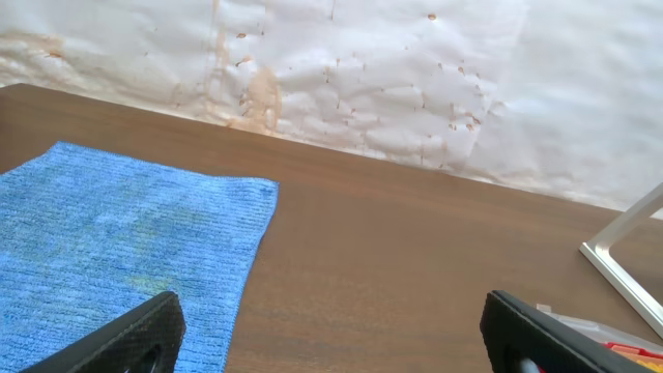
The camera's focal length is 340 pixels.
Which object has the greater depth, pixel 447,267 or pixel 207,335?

pixel 447,267

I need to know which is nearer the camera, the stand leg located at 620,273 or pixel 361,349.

pixel 361,349

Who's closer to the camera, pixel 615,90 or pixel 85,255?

pixel 85,255

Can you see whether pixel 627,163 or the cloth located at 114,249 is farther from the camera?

pixel 627,163

